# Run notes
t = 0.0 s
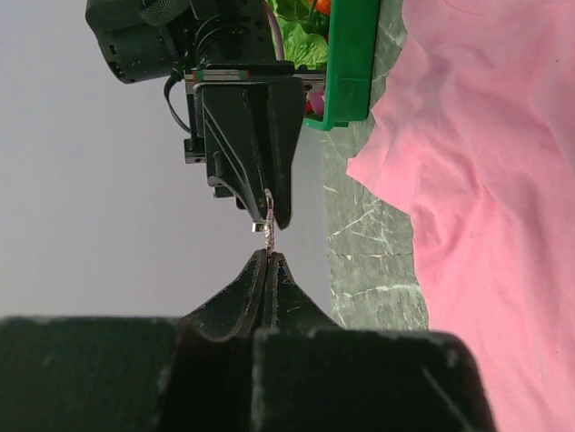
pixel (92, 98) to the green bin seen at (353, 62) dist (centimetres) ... 41.3
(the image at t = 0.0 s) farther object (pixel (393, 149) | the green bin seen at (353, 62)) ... green bin seen at (353, 62)
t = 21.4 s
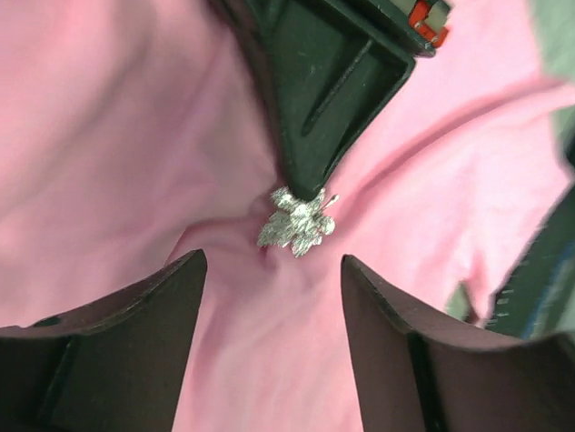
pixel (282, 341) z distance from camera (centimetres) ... 20.3
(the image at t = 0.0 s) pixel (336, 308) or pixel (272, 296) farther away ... pixel (336, 308)
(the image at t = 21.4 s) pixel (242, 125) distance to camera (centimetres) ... 17.4
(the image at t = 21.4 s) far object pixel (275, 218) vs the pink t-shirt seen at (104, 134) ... pixel (275, 218)
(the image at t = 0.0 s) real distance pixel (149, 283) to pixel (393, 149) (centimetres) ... 41.5
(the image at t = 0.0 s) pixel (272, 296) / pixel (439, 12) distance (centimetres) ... 31.4
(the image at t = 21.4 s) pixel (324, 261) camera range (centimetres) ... 19.8
